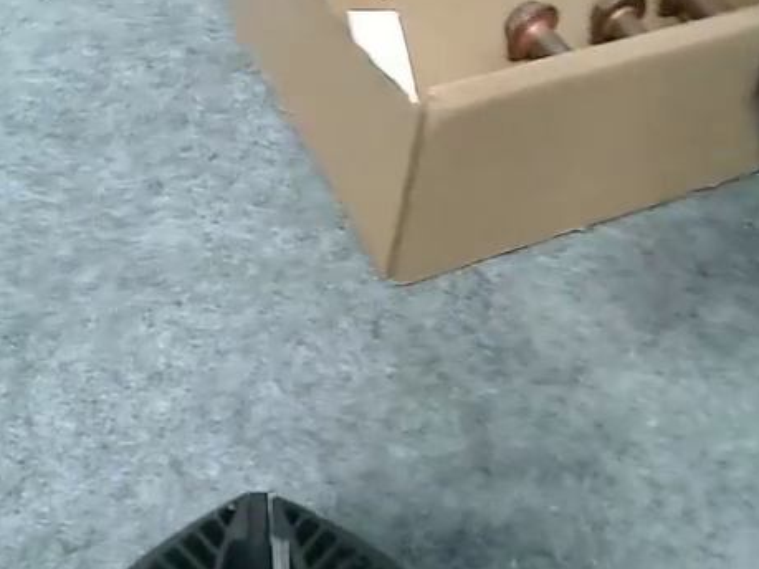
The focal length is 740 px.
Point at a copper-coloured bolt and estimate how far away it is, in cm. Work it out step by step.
Pixel: (531, 23)
Endpoints: (506, 35), (556, 25)
Size in the image = √((556 − 506)² + (35 − 25)²) = 51 px
Real size ≈ 1.8 cm
Distance = focal length × real size / size in the image = 740 × 1.8 / 51 = 26.1 cm
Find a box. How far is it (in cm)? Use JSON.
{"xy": [508, 154], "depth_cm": 18.9}
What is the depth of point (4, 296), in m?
0.216
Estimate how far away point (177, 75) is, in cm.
26.5
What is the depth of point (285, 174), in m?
0.245
